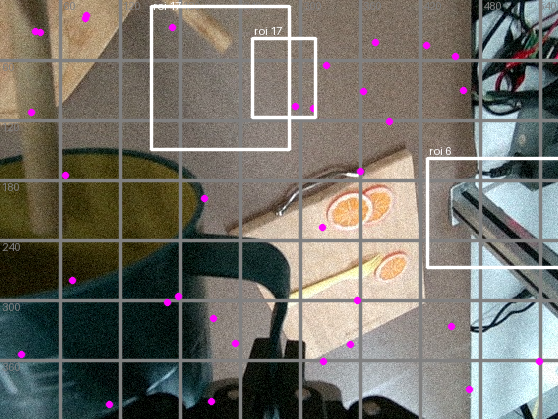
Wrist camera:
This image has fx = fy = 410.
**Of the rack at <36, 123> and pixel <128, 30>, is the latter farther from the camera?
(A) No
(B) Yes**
B

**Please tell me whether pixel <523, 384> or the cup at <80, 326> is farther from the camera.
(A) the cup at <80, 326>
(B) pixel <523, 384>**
B

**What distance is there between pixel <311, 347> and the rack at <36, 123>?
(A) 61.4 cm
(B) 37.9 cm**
A

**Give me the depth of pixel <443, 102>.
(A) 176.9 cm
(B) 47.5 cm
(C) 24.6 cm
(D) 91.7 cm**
B

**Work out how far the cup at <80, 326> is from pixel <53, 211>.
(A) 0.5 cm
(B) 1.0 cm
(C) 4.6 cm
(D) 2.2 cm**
C

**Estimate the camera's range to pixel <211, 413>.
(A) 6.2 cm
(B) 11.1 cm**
B

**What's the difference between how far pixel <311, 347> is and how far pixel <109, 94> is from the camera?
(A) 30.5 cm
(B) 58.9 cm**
A

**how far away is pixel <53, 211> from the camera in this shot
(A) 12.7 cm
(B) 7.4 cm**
A

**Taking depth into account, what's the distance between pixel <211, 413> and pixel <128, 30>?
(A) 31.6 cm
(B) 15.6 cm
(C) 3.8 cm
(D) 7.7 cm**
A

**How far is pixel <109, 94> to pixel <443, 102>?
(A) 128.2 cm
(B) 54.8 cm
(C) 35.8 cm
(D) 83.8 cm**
C

